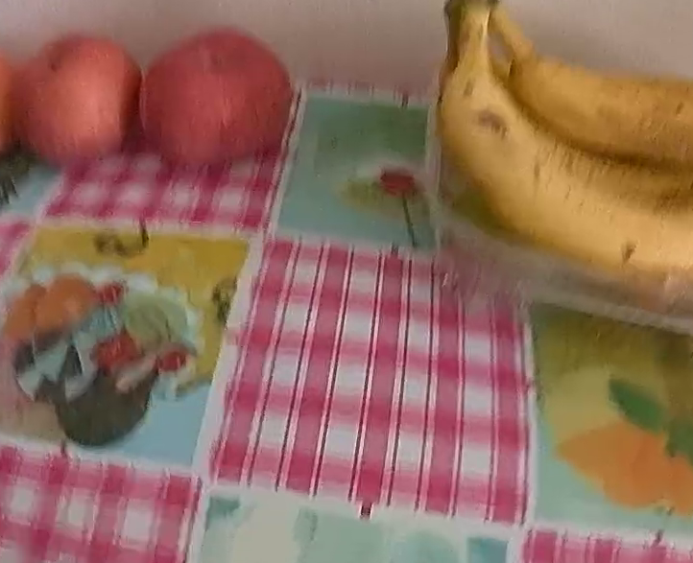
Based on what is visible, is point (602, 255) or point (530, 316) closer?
point (602, 255)

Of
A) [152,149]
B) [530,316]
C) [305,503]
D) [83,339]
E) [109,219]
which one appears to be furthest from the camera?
[152,149]

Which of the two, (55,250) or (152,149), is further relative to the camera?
(152,149)

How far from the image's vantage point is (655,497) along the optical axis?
21.3 centimetres

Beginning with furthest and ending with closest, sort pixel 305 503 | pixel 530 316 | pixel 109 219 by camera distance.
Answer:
pixel 109 219
pixel 530 316
pixel 305 503

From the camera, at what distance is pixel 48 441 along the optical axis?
0.213m

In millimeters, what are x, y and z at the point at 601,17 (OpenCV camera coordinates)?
(149, -161, 297)

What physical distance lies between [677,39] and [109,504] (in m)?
0.387

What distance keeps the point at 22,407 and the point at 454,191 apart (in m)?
0.200

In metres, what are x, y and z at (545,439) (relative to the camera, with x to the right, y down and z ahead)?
(0.083, 0.060, 0.225)

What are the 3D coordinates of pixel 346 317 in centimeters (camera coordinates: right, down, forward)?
(0.0, 1.6, 25.5)

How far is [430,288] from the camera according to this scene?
27.3cm

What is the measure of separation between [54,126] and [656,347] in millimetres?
323

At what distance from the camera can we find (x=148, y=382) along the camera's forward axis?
0.758 ft

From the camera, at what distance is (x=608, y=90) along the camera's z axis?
227 mm

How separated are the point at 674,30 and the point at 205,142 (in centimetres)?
27.7

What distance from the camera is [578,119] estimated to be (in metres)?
0.233

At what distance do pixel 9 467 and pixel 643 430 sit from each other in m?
0.275

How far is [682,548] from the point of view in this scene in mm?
200

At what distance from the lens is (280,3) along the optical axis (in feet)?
1.071

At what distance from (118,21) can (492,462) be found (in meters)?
0.336

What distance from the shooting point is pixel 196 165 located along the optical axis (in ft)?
0.989

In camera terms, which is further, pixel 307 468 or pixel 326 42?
pixel 326 42
